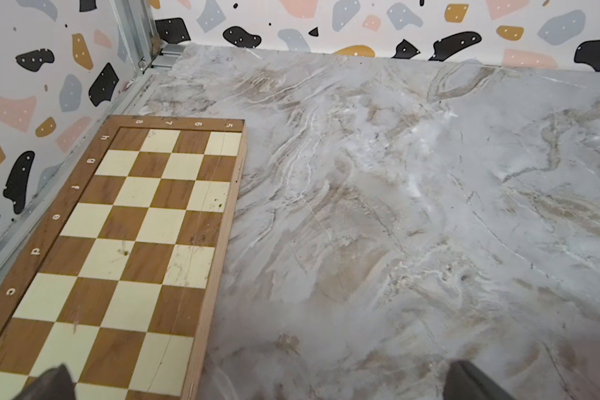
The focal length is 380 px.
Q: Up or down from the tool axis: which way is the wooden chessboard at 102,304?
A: Down.
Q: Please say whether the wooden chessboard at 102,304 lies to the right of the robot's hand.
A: No.
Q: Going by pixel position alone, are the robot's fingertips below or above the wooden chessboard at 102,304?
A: Below.
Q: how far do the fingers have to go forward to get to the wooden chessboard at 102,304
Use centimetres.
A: 8.9 cm.
